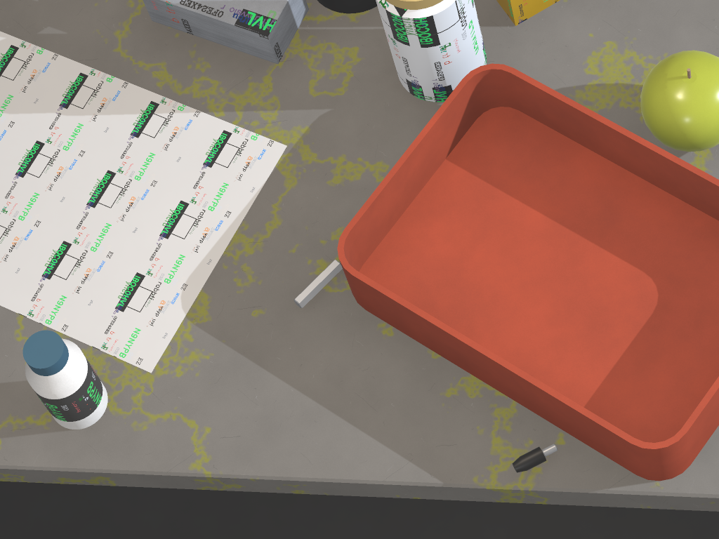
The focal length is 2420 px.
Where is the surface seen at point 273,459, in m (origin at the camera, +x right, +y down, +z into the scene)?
(-0.062, 0.137, 1.752)

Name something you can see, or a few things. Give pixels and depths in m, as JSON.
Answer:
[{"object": "plug", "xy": [533, 458], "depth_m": 1.706}]

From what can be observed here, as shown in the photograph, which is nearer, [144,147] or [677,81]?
[677,81]

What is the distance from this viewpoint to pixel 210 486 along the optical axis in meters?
1.77

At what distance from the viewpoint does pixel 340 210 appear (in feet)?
6.02

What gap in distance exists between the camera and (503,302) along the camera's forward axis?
1774 mm

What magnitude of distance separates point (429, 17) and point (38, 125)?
0.35 m

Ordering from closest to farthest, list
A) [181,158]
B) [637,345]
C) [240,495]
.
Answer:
[637,345], [181,158], [240,495]

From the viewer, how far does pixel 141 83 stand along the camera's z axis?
75.46 inches

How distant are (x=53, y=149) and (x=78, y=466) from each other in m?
0.27

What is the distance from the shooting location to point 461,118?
1823mm

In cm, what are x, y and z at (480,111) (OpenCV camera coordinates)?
(9.2, -12.0, 184.4)

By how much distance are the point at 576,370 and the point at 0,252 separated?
45.9 centimetres

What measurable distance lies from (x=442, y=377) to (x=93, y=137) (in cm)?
35.5

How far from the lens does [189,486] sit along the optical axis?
1.78 meters

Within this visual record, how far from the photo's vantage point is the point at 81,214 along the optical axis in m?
1.87

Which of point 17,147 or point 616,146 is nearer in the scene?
point 616,146

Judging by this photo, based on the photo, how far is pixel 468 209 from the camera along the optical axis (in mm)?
1813
